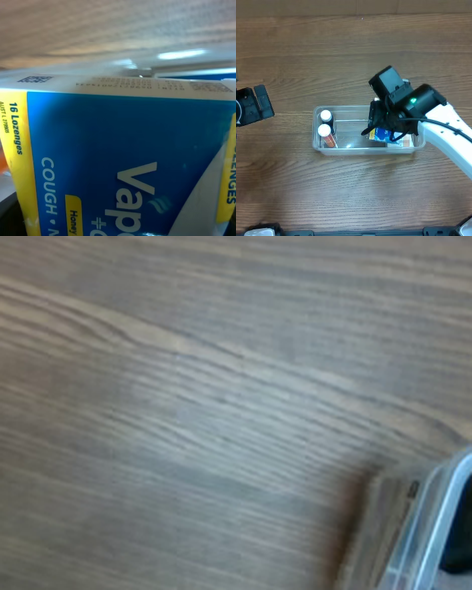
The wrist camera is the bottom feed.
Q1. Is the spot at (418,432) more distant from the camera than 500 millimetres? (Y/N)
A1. N

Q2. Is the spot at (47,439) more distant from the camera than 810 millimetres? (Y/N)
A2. N

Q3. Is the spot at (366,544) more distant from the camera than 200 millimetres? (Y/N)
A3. Y

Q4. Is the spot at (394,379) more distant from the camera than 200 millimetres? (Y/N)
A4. Y

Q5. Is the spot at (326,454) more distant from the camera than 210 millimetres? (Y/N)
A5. Y

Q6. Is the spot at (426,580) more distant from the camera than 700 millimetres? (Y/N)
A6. N

